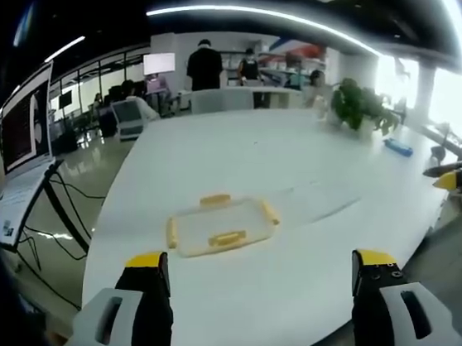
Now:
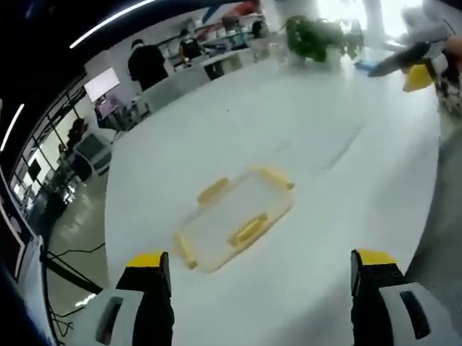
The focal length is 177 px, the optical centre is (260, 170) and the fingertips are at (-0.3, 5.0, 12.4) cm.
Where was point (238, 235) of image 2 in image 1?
[217, 238]
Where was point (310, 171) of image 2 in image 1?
[299, 218]
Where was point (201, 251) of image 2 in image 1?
[184, 239]
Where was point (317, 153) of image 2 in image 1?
[311, 206]
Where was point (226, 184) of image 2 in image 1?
[227, 199]
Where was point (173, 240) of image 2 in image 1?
[166, 223]
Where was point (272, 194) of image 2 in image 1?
[258, 222]
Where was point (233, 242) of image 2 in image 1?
[212, 242]
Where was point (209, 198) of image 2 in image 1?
[209, 204]
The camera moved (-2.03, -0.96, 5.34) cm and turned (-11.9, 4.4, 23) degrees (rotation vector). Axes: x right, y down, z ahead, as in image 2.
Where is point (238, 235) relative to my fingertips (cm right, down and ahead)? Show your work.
In image 1: (217, 238)
Lens distortion: too large to triangulate
Depth ≈ 20.6 cm
Right of the camera ≈ -2.8 cm
Down from the camera ≈ 8.0 cm
Offset = (right, down, depth) − fingertips = (-2.8, 8.0, 20.6) − (-0.3, 5.0, 12.4) = (-2.5, 3.0, 8.2) cm
Is that point where the fingertips would close? no
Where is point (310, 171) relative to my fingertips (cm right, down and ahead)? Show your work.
In image 1: (299, 218)
Lens distortion: small
Corrected for the turn = (299, 218) rotated by (11.9, -4.4, -23) degrees = (292, 165)
Shift in x = 292 − 310 = -18 px
Pixels from centre = 292 − 260 = 32 px
Depth = (focal length × move right − pixels from centre × move ahead) / shift = (177 × (-2.03) − 32 × 5.34) / (-18) = (-359.31 − 170.88) / (-18) = -530.19 / (-18) = 29.5 cm
Right of the camera ≈ 8.7 cm
Down from the camera ≈ 0.2 cm
Offset = (right, down, depth) − fingertips = (8.7, 0.2, 29.5) − (-0.3, 5.0, 12.4) = (9.0, -4.8, 17.1) cm
Is that point where the fingertips would close? no
